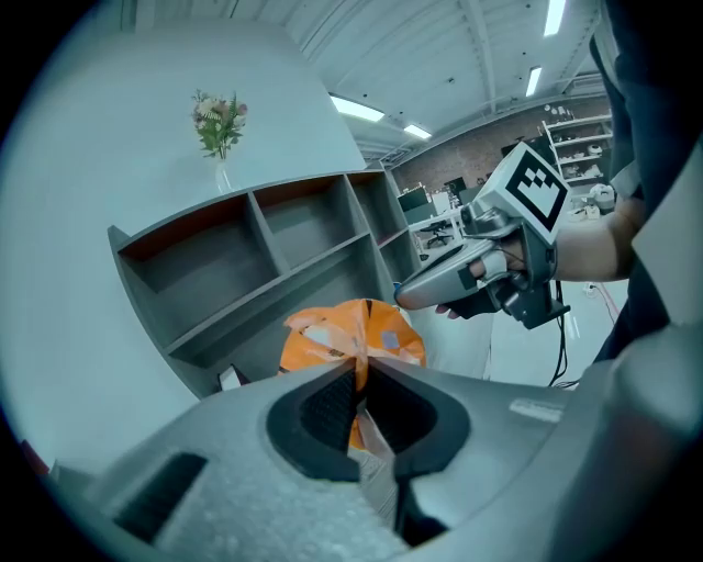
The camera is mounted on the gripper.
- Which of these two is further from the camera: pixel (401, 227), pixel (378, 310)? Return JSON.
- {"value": "pixel (401, 227)"}
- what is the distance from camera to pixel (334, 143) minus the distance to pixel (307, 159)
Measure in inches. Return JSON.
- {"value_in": 3.5}
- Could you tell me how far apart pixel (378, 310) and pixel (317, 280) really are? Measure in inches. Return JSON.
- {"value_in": 17.6}
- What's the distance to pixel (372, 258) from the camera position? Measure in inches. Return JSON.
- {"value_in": 23.2}
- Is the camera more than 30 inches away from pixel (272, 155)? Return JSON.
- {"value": false}
